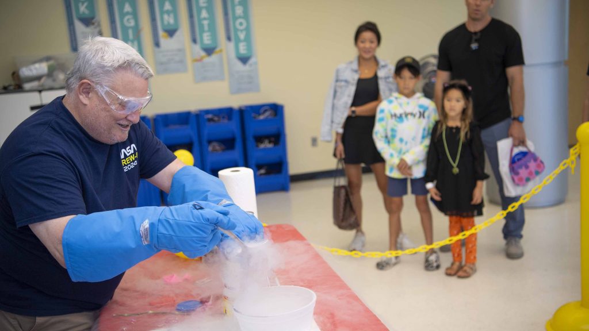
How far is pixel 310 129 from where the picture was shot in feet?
19.9

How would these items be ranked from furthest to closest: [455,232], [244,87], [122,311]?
[244,87], [455,232], [122,311]

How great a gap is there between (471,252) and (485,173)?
0.50m

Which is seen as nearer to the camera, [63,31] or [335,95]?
[335,95]

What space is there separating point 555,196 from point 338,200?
2.00 meters

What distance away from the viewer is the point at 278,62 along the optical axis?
5.86 metres

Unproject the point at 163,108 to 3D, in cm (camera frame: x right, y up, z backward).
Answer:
(-137, 59, -563)

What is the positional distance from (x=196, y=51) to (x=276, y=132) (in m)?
1.20

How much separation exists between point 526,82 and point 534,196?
0.92 metres

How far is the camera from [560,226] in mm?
3947

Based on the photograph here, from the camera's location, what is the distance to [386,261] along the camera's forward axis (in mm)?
3498

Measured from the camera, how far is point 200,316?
4.82ft

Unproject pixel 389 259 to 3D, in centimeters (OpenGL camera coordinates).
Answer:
(62, -62, -352)

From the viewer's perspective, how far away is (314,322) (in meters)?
1.38

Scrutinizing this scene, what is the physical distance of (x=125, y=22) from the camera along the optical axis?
17.9ft

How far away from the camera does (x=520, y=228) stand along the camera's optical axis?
139 inches

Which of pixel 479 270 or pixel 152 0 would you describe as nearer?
pixel 479 270

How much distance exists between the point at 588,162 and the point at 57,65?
4.66 meters

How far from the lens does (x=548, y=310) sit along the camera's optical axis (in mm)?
2779

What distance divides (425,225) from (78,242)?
8.76 feet

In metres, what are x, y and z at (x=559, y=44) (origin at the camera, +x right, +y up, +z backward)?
(2.06, 0.94, -4.19)

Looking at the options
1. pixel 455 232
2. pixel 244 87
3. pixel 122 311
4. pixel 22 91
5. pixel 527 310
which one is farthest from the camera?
pixel 244 87

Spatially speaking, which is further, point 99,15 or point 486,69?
point 99,15
